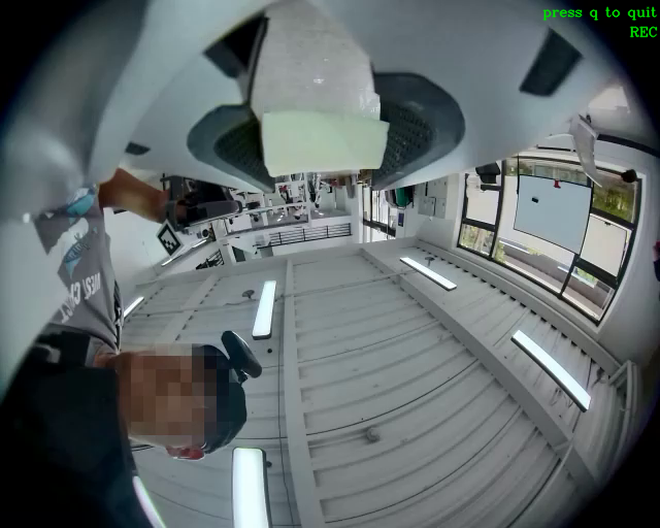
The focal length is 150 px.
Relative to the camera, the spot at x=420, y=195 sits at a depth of 3.48 meters.
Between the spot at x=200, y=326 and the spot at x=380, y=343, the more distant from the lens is the spot at x=200, y=326.
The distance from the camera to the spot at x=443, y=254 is 3.46 meters.
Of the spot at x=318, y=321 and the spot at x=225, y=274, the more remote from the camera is the spot at x=225, y=274.
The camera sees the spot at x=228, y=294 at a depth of 2.84 meters.
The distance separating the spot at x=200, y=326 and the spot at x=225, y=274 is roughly 1.74 meters.
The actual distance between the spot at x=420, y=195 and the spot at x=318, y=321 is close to 3.90 meters.
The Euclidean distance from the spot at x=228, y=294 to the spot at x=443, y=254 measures 5.18 meters.
